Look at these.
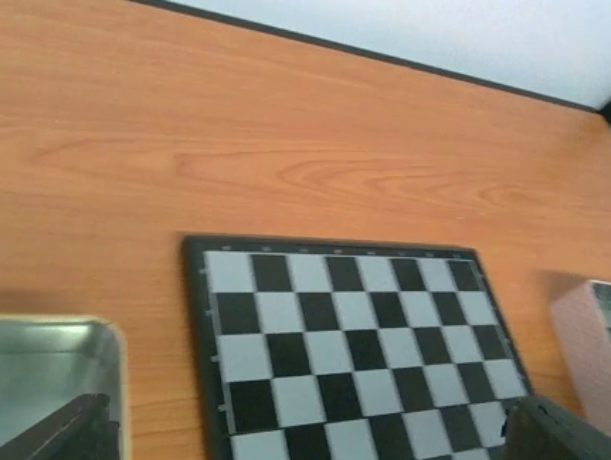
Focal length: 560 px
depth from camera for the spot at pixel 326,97 ~58.2 cm
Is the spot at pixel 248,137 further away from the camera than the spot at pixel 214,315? Yes
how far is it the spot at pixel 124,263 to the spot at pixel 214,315 ~7.4 cm
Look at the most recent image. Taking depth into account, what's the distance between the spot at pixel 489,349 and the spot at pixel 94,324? ~31.9 cm
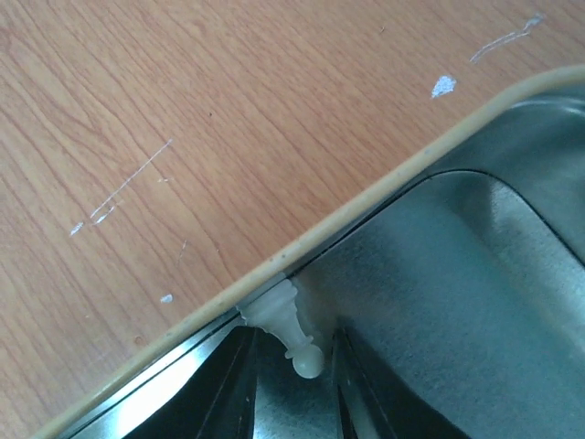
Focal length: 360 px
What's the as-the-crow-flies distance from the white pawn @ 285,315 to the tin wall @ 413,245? ~4.1 cm
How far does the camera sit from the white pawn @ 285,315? ~10.1 cm
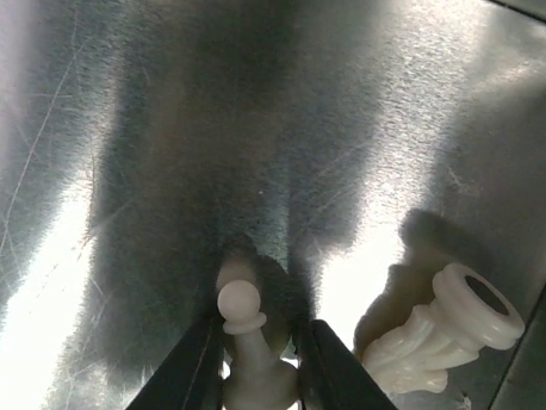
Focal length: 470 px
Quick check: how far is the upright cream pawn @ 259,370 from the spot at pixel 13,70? ~7.1 cm
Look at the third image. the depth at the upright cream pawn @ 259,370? ~9.0 cm
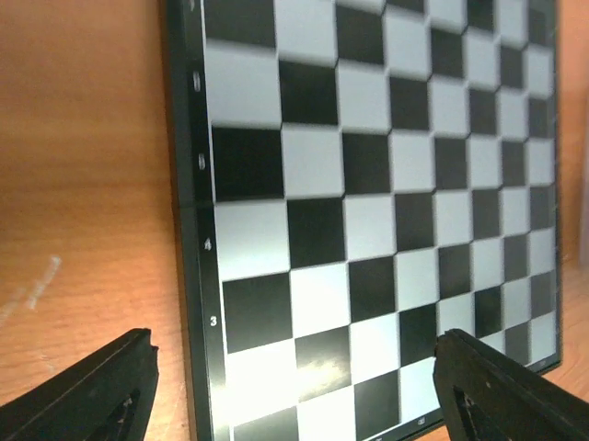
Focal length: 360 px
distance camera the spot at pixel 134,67 ~14.6 cm
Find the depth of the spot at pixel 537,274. ~25.8 cm
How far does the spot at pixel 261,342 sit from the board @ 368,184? ~9.2 cm
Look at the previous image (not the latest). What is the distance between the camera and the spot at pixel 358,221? ~9.6 cm
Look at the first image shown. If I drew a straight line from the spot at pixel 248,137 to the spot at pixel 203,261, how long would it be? ~15.2 cm
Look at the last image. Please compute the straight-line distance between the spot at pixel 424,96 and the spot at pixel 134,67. ~14.9 cm
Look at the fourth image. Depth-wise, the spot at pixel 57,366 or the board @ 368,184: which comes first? The spot at pixel 57,366
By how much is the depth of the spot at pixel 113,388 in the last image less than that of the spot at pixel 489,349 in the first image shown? 38.7 cm
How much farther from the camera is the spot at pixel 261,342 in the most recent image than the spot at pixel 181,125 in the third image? 7.2 cm
